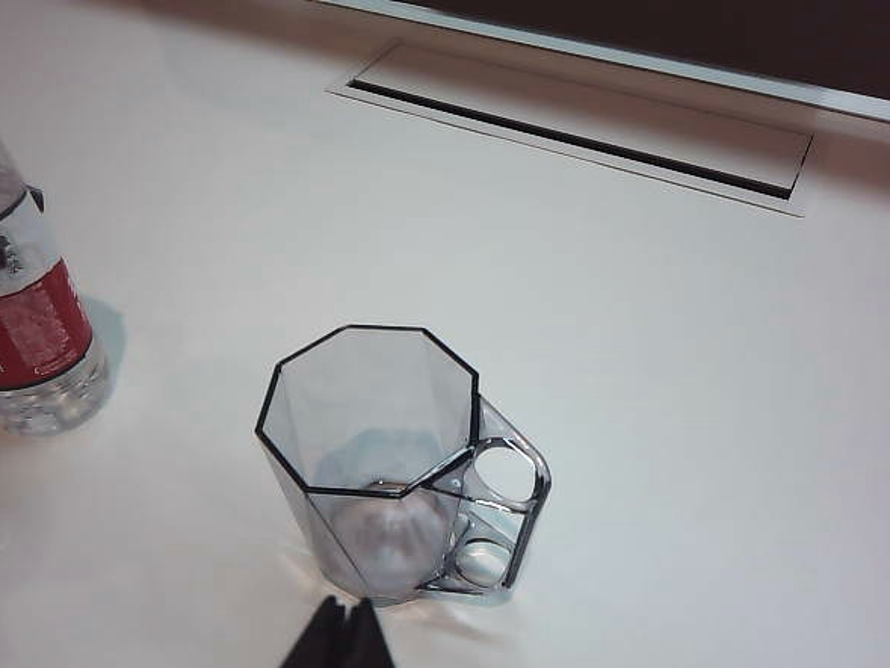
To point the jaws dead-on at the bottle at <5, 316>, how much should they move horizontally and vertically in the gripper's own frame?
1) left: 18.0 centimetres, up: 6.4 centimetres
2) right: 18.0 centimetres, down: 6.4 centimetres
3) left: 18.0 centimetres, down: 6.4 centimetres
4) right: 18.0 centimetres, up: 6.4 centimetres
3
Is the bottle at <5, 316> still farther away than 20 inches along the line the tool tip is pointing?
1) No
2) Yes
1
